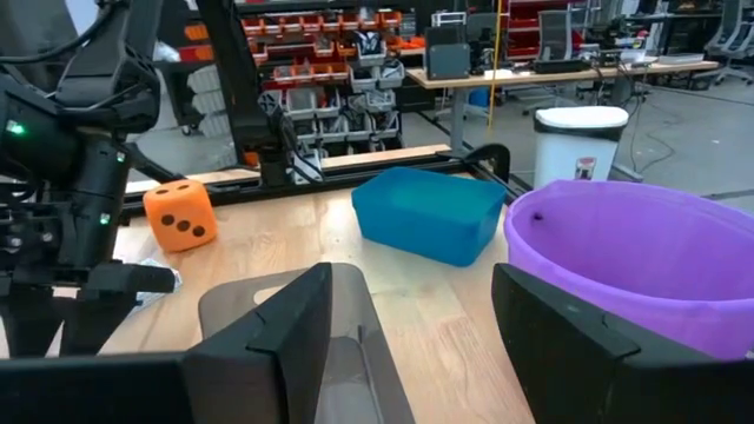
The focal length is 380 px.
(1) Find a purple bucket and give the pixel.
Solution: (x=637, y=254)
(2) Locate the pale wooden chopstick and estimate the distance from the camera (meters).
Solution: This image doesn't seem to have a pale wooden chopstick in it.
